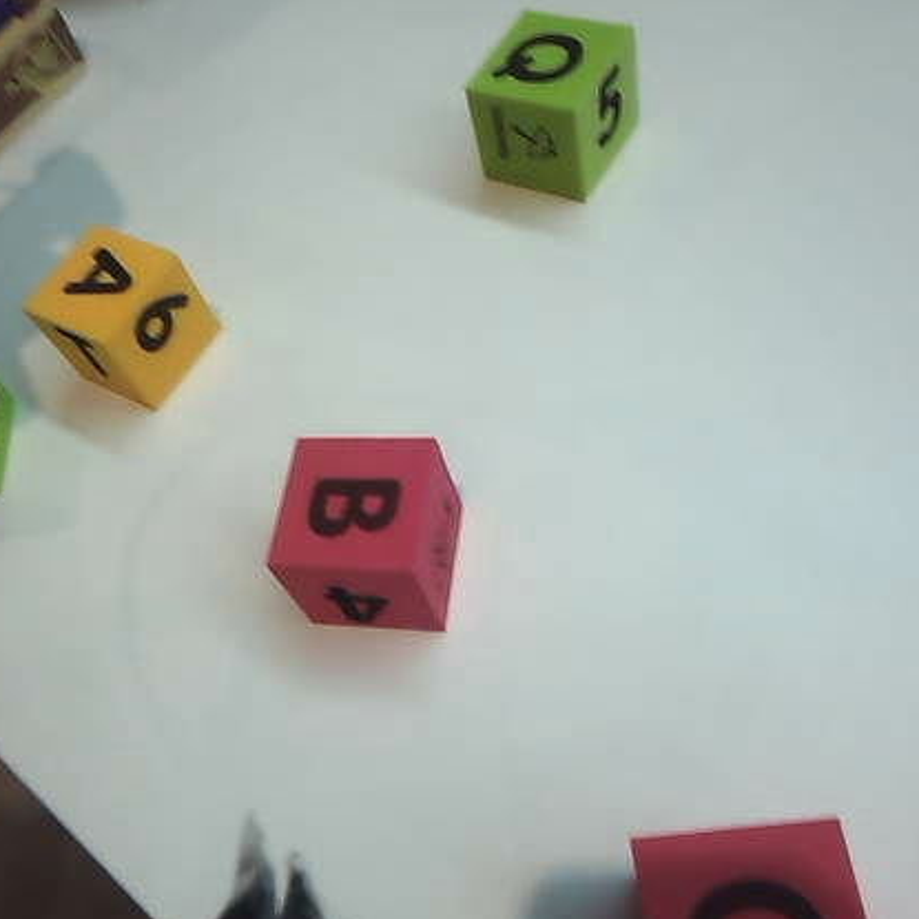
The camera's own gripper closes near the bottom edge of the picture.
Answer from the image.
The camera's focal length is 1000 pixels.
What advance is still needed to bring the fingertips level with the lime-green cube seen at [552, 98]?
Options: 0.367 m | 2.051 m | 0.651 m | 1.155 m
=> 0.367 m
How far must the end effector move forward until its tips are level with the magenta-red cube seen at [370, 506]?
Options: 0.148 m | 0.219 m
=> 0.219 m
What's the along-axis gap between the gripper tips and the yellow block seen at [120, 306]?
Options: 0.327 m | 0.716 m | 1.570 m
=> 0.327 m
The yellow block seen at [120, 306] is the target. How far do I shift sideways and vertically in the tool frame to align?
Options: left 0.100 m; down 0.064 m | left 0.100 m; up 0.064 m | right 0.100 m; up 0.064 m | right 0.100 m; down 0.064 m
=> left 0.100 m; down 0.064 m
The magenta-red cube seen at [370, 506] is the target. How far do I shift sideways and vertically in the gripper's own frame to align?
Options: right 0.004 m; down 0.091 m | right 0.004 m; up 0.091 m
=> right 0.004 m; down 0.091 m
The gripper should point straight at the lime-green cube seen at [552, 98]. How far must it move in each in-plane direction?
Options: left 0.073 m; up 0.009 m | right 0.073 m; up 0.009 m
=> right 0.073 m; up 0.009 m
